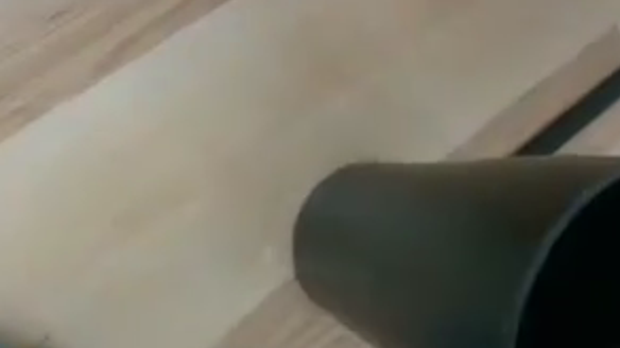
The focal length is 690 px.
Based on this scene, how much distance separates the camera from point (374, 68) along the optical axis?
9.82 inches

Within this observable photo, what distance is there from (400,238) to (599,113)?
0.164 meters

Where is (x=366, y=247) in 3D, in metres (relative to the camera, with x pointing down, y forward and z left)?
(0.020, 0.184, -0.015)

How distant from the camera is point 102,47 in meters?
0.212

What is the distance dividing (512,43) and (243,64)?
11.1 cm

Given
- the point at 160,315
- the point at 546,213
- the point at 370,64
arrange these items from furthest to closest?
the point at 370,64, the point at 160,315, the point at 546,213

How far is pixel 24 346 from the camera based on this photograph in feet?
0.682

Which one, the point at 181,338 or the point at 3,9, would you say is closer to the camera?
the point at 3,9

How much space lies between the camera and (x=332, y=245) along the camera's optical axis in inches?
8.14

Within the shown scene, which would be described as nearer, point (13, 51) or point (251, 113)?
point (13, 51)

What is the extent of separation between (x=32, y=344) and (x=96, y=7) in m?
0.101

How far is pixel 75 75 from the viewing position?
0.688 ft

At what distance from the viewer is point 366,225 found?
18.8 cm

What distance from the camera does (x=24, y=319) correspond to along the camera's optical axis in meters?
0.208

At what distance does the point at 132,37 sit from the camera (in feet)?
0.708

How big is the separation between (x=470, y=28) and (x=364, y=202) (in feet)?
0.338

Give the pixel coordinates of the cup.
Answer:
[544,321]

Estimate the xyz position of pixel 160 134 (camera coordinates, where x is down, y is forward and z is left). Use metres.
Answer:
(-0.011, 0.220, 0.045)
